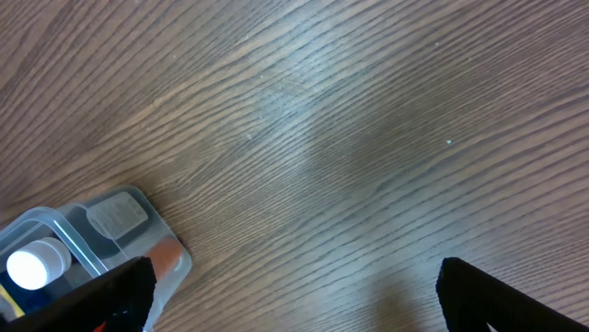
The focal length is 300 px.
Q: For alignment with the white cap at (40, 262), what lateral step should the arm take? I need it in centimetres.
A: Left by 17.0 cm
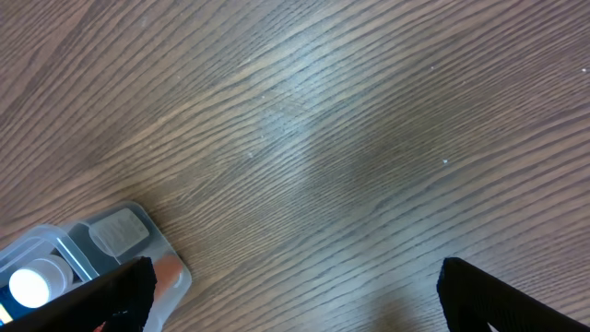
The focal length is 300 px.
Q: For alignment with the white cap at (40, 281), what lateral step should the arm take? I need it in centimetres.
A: Left by 17.2 cm
